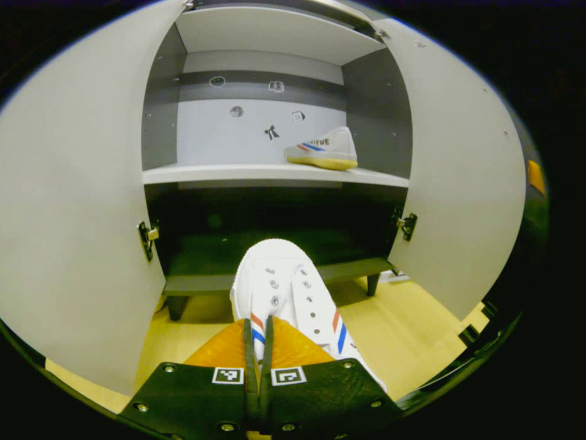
Query: Which is farther away in this picture, the cabinet at (274, 173) or the surface at (255, 315)?
Result: cabinet at (274, 173)
Query: Depth to the surface at (169, 147), please. I need it in inches. Number only.
Result: 15
Query: Tell me if the surface at (127, 215) is farther away than the surface at (340, 121).
Result: No
Query: Which has the larger distance to the camera, the surface at (394, 277) or the surface at (148, 214)?
Result: surface at (394, 277)
Query: Give me the depth of the surface at (307, 211). I need it in inches. Number only.
Result: 23
